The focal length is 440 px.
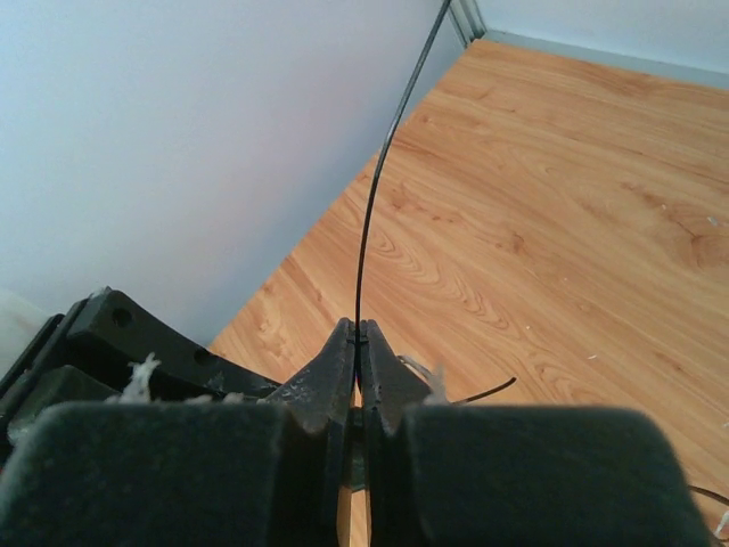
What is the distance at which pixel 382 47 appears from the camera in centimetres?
63.2

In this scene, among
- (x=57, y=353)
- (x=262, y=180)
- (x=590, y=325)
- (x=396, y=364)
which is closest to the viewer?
(x=396, y=364)

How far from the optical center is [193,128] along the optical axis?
54.4cm

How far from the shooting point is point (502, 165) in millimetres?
542

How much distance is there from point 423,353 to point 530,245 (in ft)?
0.542

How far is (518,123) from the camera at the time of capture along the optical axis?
55.8 cm

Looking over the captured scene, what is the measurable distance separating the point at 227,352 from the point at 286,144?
0.320 metres

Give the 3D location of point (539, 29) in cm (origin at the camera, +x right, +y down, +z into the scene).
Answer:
(24.8, -33.6, 61.0)

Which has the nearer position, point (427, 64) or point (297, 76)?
point (297, 76)

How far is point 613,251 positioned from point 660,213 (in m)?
0.055

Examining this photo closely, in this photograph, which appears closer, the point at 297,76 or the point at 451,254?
the point at 451,254

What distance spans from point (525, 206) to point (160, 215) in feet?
1.495

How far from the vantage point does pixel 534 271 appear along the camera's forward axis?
46.1 centimetres

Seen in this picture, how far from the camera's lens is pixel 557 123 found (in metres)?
0.526

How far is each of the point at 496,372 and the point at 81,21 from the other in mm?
538

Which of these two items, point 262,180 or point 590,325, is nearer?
point 590,325

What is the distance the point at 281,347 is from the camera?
24.03 inches

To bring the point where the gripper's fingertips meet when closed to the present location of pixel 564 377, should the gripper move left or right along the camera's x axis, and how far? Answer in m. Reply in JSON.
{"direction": "right", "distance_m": 0.192}

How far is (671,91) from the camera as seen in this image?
1.526 ft

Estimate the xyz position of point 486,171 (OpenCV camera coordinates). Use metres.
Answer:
(0.157, -0.124, 0.552)

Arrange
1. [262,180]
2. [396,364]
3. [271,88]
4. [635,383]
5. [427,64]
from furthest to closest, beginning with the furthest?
1. [427,64]
2. [262,180]
3. [271,88]
4. [635,383]
5. [396,364]

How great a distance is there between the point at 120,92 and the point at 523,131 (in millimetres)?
472

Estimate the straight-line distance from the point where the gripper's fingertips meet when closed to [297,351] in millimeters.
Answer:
458

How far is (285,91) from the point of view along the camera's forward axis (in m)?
0.587

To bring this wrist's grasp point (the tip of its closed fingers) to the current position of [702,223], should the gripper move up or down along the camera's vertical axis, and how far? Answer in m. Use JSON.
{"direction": "up", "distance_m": 0.062}

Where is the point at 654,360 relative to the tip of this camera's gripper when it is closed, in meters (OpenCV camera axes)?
(0.254, 0.056, 0.221)

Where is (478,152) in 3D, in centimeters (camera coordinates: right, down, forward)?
(15.3, -15.3, 57.3)
